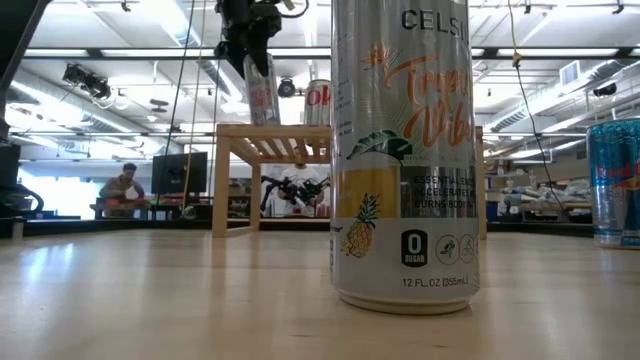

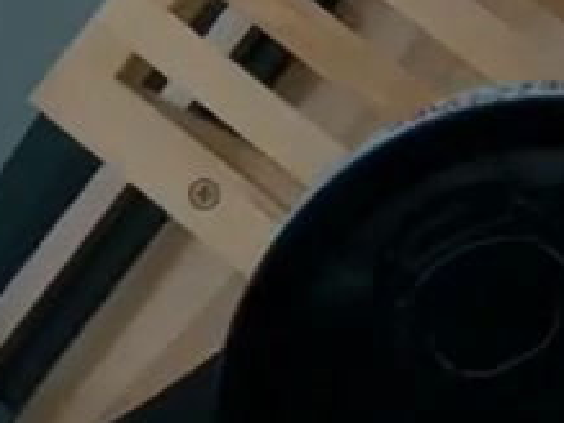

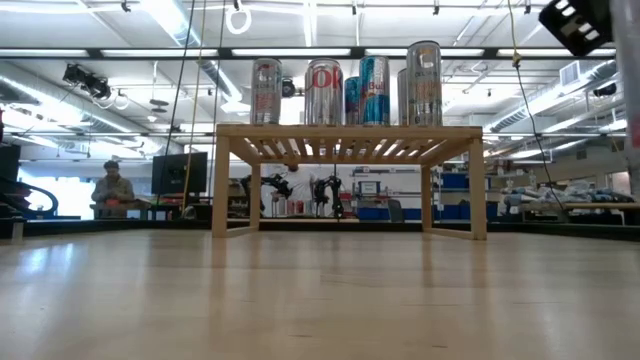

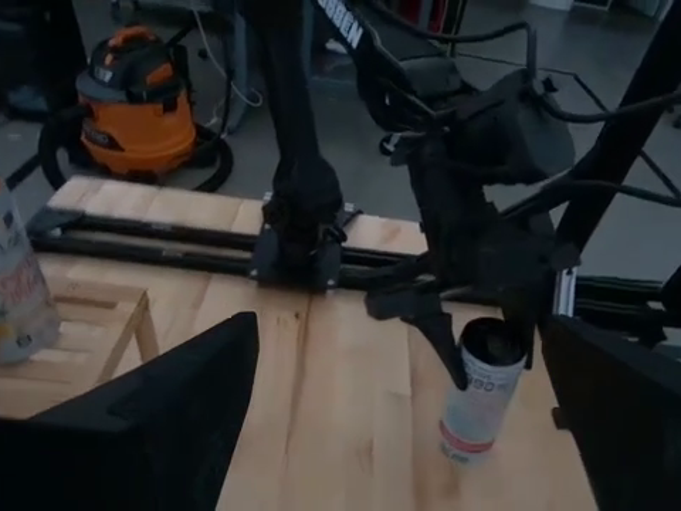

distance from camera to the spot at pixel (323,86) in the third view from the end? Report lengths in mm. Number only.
237
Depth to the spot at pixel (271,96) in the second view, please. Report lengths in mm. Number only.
236
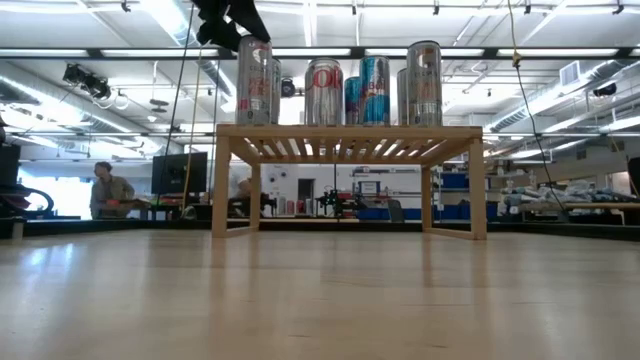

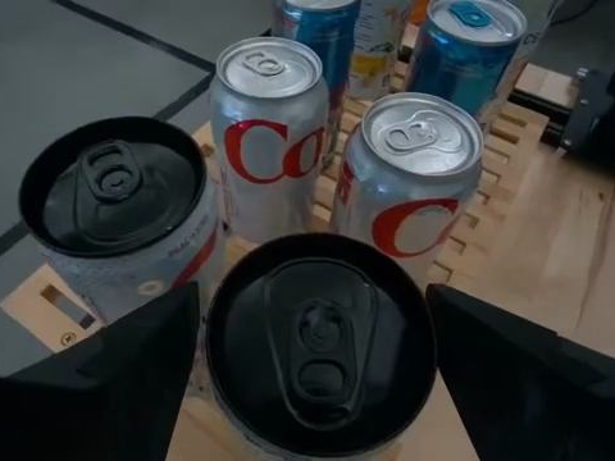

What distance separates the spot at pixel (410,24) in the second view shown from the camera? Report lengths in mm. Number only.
233
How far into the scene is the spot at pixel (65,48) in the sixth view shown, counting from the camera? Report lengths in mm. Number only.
2192
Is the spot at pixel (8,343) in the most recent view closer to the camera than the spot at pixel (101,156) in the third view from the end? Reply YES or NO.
YES
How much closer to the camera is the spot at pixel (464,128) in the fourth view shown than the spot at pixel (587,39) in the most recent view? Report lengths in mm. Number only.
2058
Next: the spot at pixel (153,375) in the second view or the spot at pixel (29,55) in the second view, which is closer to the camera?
spot at pixel (153,375) in the second view
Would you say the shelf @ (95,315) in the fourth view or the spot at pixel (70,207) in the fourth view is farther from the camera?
spot at pixel (70,207) in the fourth view
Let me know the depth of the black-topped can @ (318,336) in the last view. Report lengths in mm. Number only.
97
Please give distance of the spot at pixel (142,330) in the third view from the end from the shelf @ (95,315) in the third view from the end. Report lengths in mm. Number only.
50
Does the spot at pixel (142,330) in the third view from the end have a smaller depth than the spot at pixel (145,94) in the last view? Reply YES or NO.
YES
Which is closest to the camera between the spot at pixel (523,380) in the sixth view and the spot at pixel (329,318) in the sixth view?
spot at pixel (523,380) in the sixth view
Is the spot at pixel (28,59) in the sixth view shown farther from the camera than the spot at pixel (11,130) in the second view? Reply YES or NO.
YES
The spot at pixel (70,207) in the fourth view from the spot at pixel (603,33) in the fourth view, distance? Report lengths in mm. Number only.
6517
